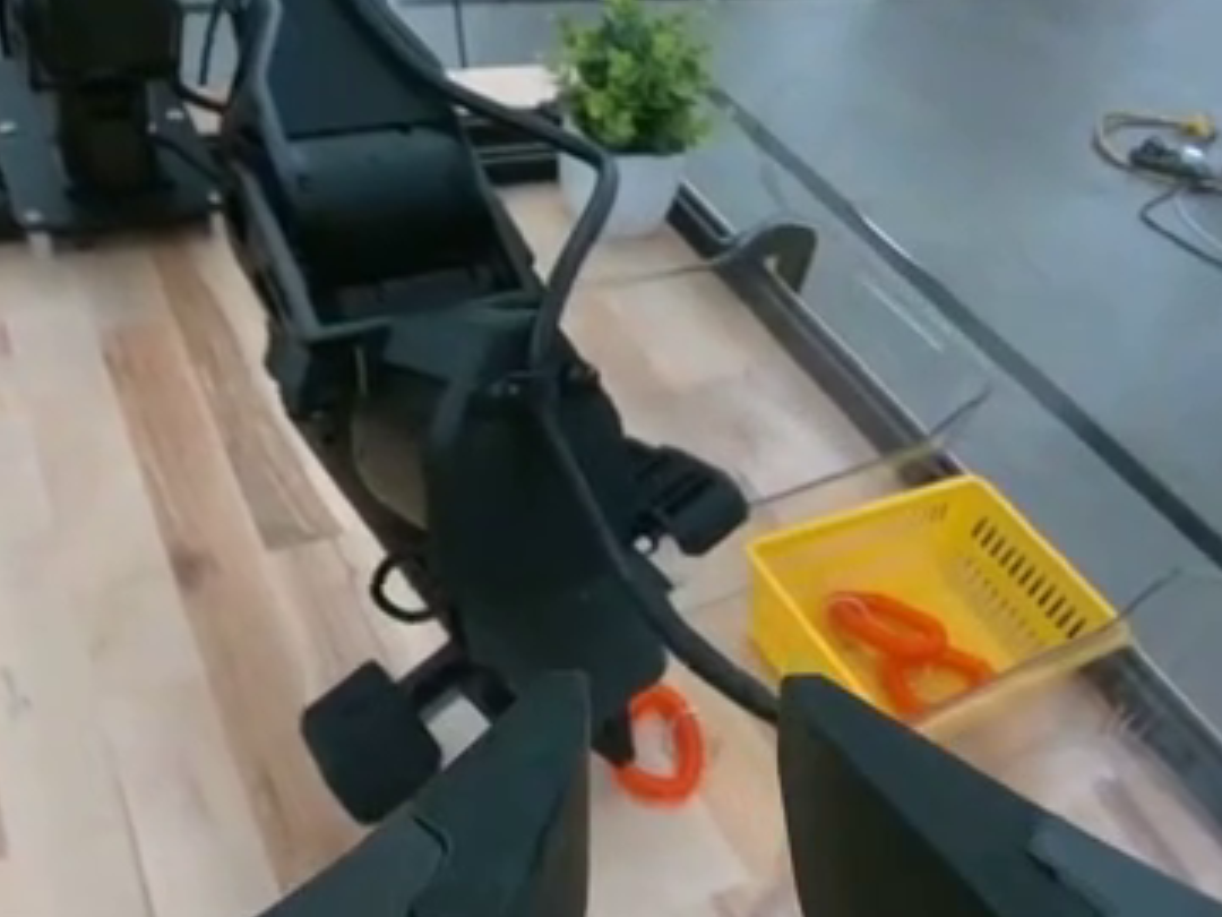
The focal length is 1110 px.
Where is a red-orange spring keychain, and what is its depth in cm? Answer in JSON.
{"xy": [656, 786], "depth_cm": 46.9}
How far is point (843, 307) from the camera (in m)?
0.705
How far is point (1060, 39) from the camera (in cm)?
378.9
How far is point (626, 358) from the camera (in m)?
0.683
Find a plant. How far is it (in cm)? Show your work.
Position in the image: (633, 59)
Opposite edges: (554, 62), (707, 62)
Apparent span = 707 - 554 = 153 px
Real span ≈ 9.8 cm
Distance = focal length · real span / apparent span = 1110 · 9.8 / 153 = 71.1 cm
